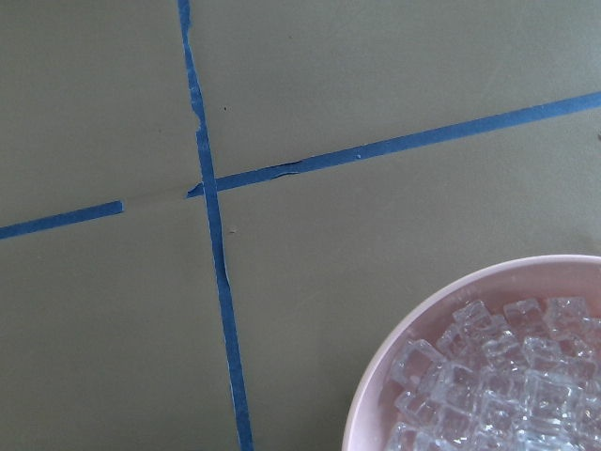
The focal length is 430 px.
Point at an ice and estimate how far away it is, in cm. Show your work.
Pixel: (418, 356)
Edge pixels: (395, 381), (430, 346)
Apparent span = √((430 - 395)² + (381 - 346)²) = 49 px
Real span ≈ 2.9 cm
Depth = focal length × real span / apparent span = 430 × 2.9 / 49 = 25.4 cm
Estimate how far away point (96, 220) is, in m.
0.342
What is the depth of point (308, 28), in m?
0.334
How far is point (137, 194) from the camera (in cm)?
33.9
